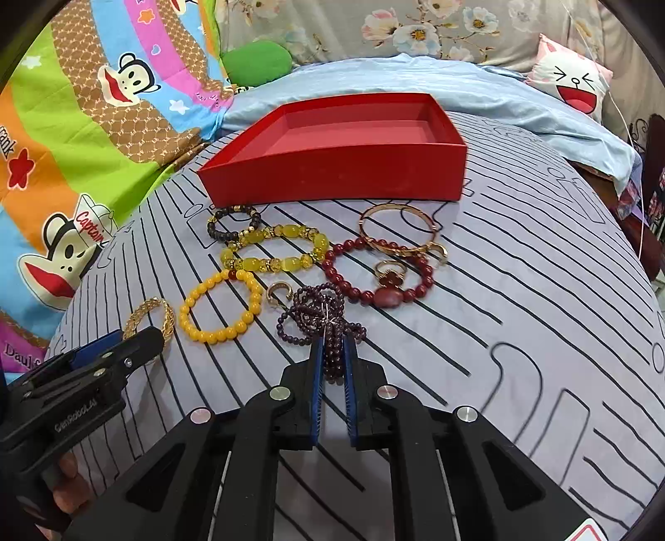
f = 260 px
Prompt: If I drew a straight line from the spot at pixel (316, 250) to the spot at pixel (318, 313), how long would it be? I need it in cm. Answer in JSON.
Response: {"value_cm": 5.2}

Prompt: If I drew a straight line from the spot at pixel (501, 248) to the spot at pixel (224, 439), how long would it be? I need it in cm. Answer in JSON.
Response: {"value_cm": 19.1}

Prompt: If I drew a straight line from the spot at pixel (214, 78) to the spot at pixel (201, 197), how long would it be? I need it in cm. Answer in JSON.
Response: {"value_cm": 73.8}

